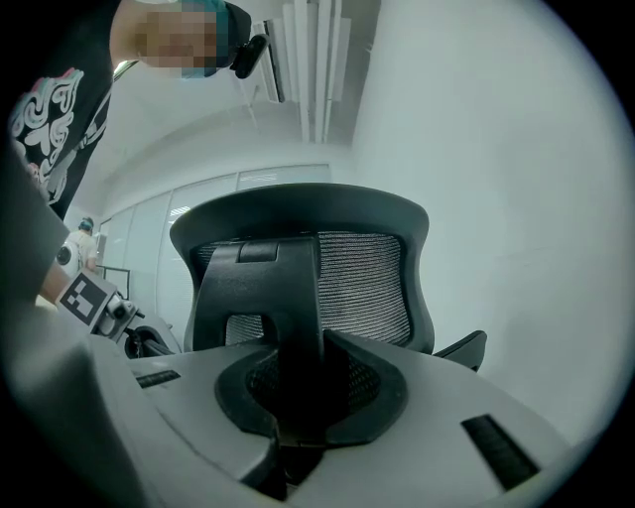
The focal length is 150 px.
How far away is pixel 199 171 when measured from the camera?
1557mm

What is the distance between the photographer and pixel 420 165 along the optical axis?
0.55 metres

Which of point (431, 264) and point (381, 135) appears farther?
point (381, 135)

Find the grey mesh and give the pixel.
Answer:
(366, 289)

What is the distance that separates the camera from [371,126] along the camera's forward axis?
3.168 ft

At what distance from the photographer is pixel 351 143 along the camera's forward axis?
61.06 inches

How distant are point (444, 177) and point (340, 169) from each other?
131.8 centimetres

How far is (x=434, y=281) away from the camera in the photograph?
0.54 meters

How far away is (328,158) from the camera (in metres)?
1.58

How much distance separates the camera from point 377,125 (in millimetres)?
871

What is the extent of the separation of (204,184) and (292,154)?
115.7 centimetres

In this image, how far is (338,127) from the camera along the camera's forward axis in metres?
1.65

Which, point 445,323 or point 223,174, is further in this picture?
point 223,174

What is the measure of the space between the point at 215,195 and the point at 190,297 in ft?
3.88

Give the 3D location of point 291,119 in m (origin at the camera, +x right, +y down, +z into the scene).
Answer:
(-0.378, -1.872, 1.685)

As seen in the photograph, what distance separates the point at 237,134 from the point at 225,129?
0.32 meters

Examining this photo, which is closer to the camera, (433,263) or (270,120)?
(433,263)

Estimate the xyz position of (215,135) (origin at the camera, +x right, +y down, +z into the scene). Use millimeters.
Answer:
(-1547, -1771, 1658)
